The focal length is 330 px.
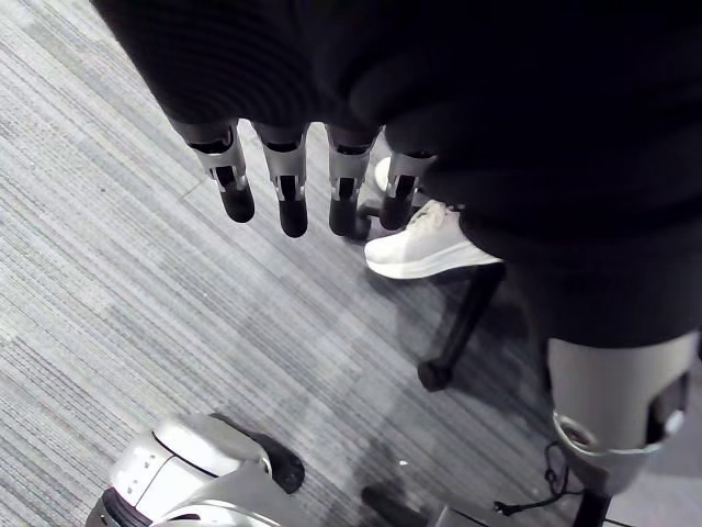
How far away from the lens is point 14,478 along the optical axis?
18.81 inches

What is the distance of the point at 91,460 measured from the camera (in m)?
0.514

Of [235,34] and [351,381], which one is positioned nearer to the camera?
[235,34]

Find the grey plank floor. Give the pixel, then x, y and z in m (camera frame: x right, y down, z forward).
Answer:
(99,275), at (-0.457, 0.002, 0.581)

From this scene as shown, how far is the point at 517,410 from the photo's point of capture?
728mm

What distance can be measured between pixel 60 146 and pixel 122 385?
1.490 ft

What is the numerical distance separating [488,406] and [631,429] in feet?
2.215

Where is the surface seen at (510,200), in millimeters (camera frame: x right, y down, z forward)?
(28, -14, 61)

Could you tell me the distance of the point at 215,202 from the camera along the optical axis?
0.672 m

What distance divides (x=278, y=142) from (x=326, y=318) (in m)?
0.573

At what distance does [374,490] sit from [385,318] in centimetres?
31.6

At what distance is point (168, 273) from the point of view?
616mm

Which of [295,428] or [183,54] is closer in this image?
[183,54]

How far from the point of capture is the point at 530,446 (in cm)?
71.3

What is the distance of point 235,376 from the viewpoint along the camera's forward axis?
605mm

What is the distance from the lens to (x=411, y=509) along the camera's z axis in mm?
619

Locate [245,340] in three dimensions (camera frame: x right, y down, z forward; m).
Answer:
(-0.217, 0.126, 0.624)

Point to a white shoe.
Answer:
(427, 247)

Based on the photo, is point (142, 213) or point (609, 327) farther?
point (142, 213)
